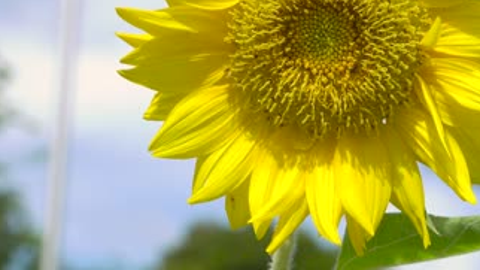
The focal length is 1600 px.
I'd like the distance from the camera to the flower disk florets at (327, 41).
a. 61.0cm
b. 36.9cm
a
